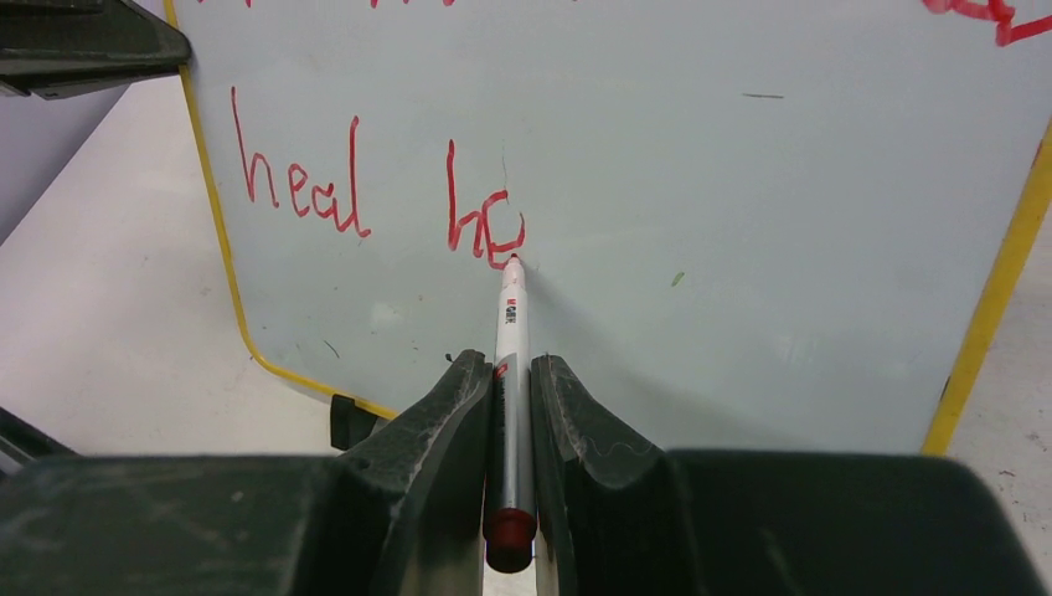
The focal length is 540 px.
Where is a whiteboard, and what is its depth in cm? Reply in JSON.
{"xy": [739, 164], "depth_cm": 16.4}
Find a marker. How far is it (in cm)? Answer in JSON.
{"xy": [509, 522], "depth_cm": 9.5}
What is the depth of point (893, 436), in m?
0.170
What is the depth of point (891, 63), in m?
0.138
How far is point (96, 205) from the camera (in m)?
0.501
